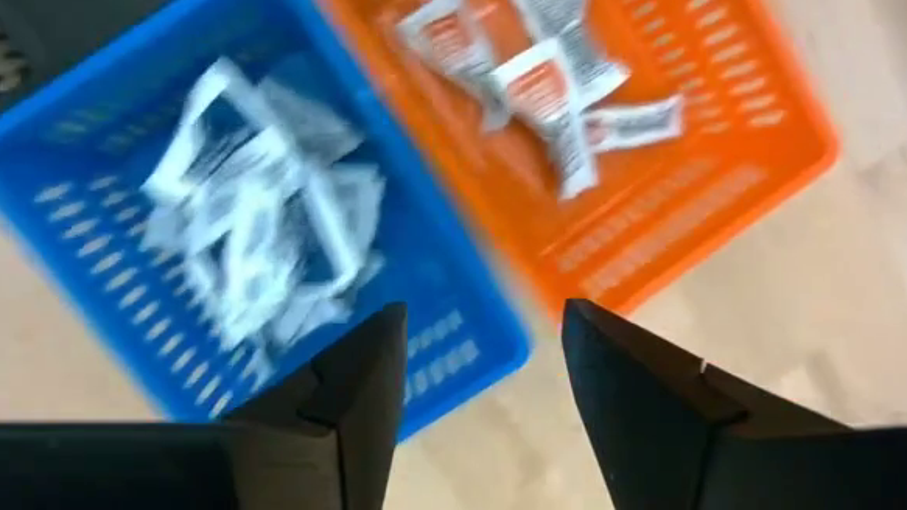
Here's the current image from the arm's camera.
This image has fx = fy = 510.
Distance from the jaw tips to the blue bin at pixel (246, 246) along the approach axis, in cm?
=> 5.9
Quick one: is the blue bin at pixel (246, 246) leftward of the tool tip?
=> yes
